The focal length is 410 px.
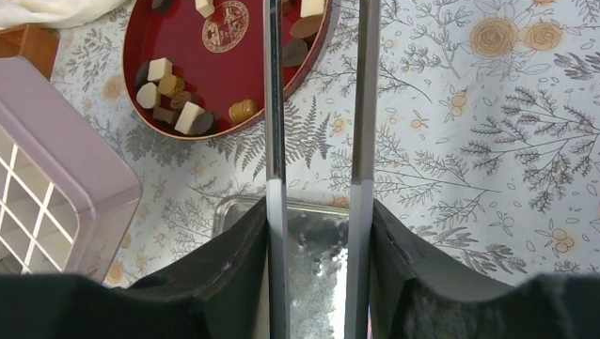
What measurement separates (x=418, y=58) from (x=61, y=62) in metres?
0.565

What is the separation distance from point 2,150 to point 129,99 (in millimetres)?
190

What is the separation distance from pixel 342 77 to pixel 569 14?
20.8 centimetres

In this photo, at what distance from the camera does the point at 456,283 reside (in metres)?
0.072

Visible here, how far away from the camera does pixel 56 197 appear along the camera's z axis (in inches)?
12.81

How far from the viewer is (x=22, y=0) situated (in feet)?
2.119

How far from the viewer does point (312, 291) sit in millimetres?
384

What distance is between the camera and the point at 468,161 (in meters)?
0.343

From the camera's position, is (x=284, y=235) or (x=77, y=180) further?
(x=77, y=180)

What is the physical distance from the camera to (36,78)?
0.359 meters

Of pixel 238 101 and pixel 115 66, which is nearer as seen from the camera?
pixel 238 101

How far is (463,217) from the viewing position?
0.337 meters

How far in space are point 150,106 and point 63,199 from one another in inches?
8.23

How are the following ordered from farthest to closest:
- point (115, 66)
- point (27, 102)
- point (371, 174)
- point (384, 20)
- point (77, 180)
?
point (115, 66) → point (384, 20) → point (27, 102) → point (77, 180) → point (371, 174)

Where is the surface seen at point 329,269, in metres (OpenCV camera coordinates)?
(0.028, 0.093, 0.380)

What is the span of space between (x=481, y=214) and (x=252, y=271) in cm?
28.4

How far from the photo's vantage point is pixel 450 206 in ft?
1.125

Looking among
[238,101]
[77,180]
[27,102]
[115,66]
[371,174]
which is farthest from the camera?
[115,66]

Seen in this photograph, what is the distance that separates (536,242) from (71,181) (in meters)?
0.356

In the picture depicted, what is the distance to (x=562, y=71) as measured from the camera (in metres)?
0.321

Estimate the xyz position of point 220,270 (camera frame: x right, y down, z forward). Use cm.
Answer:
(-1.6, 2.0, 8.3)

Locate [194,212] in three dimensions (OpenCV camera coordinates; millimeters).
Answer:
(-119, 49, 472)

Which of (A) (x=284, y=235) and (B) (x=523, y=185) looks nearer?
(A) (x=284, y=235)
